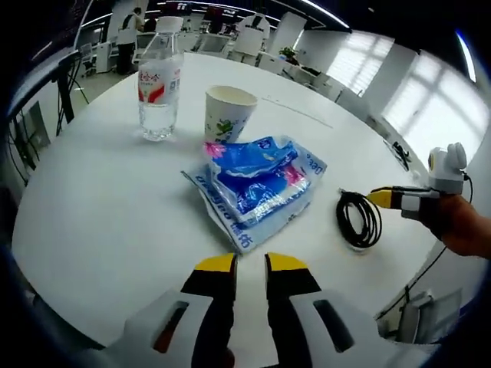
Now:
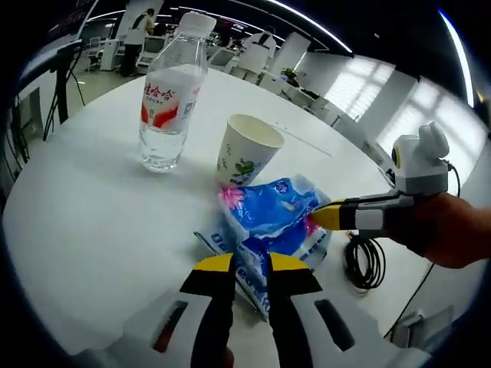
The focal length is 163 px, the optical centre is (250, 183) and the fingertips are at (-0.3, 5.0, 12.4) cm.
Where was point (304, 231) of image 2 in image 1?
[285, 180]
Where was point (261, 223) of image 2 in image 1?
[238, 166]
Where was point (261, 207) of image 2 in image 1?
[242, 157]
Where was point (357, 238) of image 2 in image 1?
[348, 196]
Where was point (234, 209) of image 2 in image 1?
[216, 158]
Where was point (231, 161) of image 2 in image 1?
[212, 122]
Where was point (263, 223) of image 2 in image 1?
[239, 166]
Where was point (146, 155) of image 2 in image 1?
[146, 128]
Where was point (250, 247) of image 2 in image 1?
[228, 186]
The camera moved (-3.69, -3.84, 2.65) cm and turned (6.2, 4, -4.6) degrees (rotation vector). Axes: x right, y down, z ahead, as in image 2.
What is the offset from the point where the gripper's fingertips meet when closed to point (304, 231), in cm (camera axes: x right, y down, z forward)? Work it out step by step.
Match in image 1: (285, 180)
Lens distortion: too large to triangulate
Depth ≈ 19.3 cm
Right of the camera ≈ 6.9 cm
Down from the camera ≈ 6.1 cm
From the fingertips = (right, down, depth) - fingertips = (6.9, 6.1, 19.3) - (-0.3, 5.0, 12.4) = (7.2, 1.1, 6.9) cm
Between the fingers? no
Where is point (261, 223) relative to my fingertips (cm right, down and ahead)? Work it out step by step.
Match in image 1: (238, 166)
Lens distortion: small
Without the rotation = (238, 166) rotated by (-6.2, -4, 4.6) degrees = (227, 182)
Disparity in y = 182 - 223 = -41 px
Pixels from centre = 182 - 183 = -1 px
Depth = (focal length × move down - pixels from centre × move ahead) / disparity = (163 × (-3.84) - (-1) × 2.65) / (-41) = (-625.92 - (-2.65)) / (-41) = -623.27 / (-41) = 15.2 cm
Right of the camera = (x - centre x) × depth / focal length = (261 - 250) × 15.2 / 163 = 1.0 cm
Down from the camera = (y - centre y) × depth / focal length = (223 - 183) × 15.2 / 163 = 3.7 cm
From the fingertips = (right, down, depth) - fingertips = (1.0, 3.7, 15.2) - (-0.3, 5.0, 12.4) = (1.3, -1.3, 2.8) cm
Between the fingers? no
